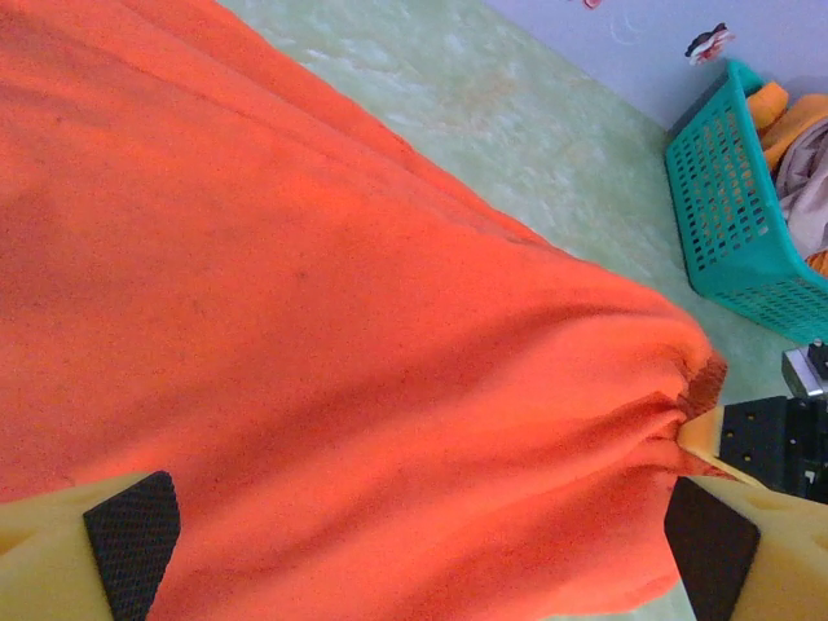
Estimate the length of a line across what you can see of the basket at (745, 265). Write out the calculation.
Physical span ~ 25.7 cm
Edge pixels: (702, 107), (775, 331)
Span in pixels = sqrt((775 - 702)**2 + (331 - 107)**2) = 236 px
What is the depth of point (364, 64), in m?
0.375
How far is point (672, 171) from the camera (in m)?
0.570
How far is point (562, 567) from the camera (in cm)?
27.0
